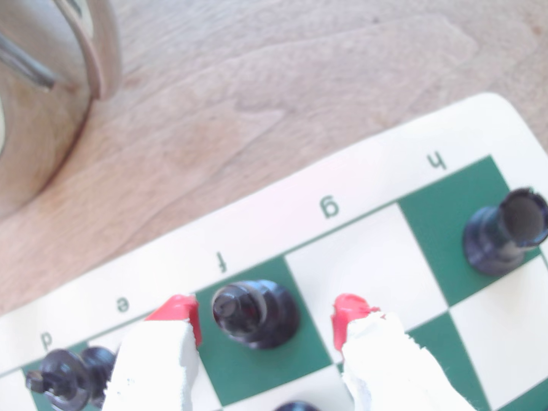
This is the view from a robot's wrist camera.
Question: Give the 3D distance separating the point at (88, 215) and the slim black bishop at pixel (255, 313).
Answer: about 86mm

Question: How far does the camera sit from the slim black bishop at pixel (255, 313)?
Answer: about 107mm

Question: depth from camera for the point at (100, 249)
Answer: about 156mm

Question: What's the distance from my viewpoint to the point at (88, 215)?
Answer: about 160mm

Question: Tell me the distance from the viewpoint to the point at (279, 76).
Answer: about 163mm

Question: Guess how far the point at (183, 51) is from the lens.
Answer: about 174mm

Question: I need the actual distance from the point at (349, 250) to the point at (100, 249), not the on-screen one.
Answer: about 86mm

Question: What depth does the camera see the point at (349, 250) at?
Answer: about 140mm

